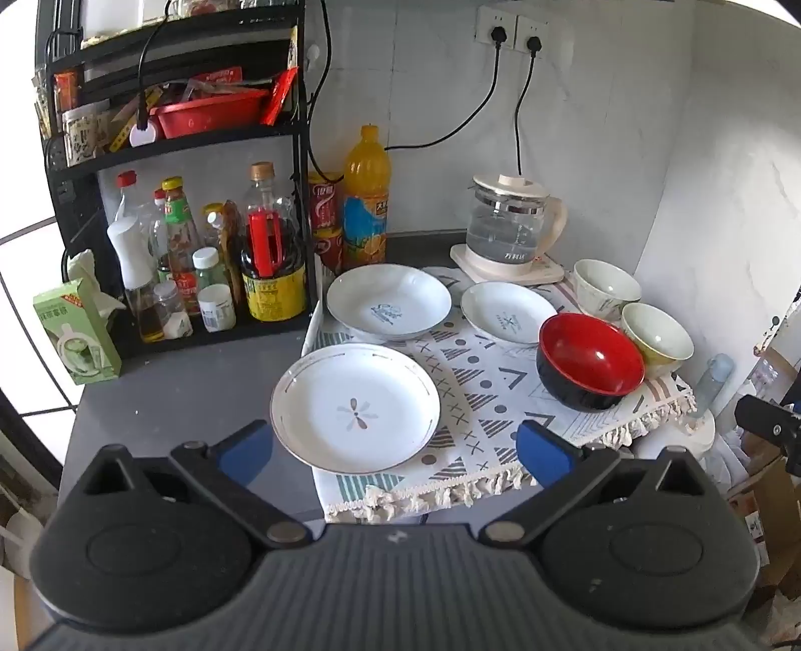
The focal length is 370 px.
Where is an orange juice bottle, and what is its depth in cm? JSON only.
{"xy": [368, 168], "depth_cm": 57.7}
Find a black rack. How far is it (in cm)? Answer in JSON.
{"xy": [268, 30], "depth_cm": 41.3}
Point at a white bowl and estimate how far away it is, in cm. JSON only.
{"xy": [507, 313], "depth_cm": 64.3}
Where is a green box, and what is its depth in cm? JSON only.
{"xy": [90, 355], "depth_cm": 41.7}
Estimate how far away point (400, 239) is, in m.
0.762
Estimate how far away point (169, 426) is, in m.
0.413
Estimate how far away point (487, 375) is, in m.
0.522
